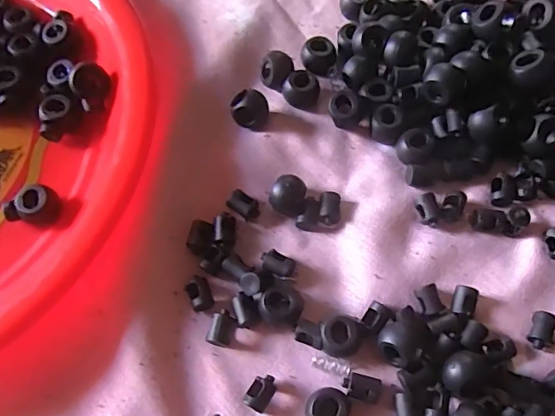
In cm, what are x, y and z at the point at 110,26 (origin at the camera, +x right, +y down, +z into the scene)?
(-8.1, -8.7, 25.8)

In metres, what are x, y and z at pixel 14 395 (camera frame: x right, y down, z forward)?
(-0.104, 0.075, 0.197)

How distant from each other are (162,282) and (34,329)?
5.2cm

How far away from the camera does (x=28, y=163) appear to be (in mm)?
249

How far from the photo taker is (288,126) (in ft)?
0.819

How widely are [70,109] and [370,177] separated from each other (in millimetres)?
147

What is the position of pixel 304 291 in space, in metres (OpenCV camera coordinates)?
(0.012, 0.037, 0.217)

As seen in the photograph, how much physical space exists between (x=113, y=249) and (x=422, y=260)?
5.20 inches

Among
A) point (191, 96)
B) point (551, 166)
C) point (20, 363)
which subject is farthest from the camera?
point (191, 96)

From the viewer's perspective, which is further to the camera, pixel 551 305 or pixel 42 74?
pixel 42 74

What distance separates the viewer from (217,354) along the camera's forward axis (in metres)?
0.207

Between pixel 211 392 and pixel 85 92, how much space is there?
15.5cm

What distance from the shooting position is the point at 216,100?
0.833ft

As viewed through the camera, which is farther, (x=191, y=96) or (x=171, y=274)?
(x=191, y=96)

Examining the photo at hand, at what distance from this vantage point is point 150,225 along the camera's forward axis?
0.725 feet

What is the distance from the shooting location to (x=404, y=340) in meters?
0.192

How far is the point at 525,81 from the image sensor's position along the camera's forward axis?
22.6 cm

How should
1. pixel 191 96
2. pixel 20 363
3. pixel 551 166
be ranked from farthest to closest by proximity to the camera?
pixel 191 96 > pixel 551 166 > pixel 20 363

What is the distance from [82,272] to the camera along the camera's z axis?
20.3 centimetres

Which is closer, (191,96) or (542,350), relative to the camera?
(542,350)

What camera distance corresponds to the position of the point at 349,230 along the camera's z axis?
0.225 metres

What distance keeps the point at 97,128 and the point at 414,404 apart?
0.639 feet

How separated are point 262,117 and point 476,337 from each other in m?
0.140
